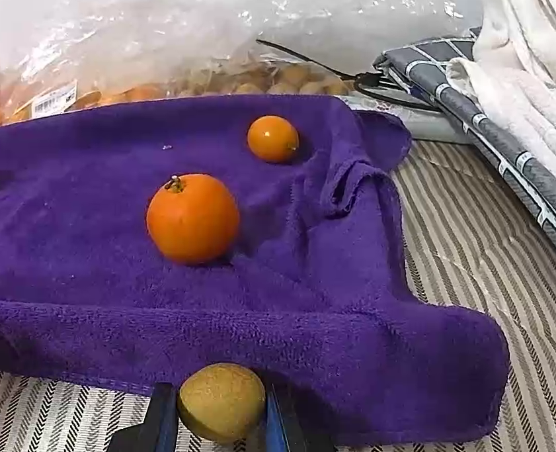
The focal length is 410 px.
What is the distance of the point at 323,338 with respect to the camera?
11.6cm

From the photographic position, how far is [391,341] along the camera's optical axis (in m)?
0.116

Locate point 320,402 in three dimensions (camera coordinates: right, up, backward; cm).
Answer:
(1.4, -5.5, -11.9)

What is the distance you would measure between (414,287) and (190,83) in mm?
261

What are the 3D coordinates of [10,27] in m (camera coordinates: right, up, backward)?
(-0.301, 0.254, -0.367)

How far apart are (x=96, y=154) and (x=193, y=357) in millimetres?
220

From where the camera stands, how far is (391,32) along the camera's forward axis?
1.052ft

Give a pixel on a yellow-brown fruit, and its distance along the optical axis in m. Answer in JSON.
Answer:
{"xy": [221, 402], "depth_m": 0.099}

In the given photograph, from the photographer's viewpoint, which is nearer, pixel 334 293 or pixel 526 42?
pixel 334 293

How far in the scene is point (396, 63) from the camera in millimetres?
312

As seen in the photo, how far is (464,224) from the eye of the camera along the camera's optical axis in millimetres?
222

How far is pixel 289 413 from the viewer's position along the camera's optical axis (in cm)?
9.4

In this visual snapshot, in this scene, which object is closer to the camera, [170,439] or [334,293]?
[170,439]

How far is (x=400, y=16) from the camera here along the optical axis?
301mm

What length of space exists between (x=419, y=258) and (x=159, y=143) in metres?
0.196

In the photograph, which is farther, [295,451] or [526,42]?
[526,42]

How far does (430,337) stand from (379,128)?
7.23 inches

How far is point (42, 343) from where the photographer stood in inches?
4.97
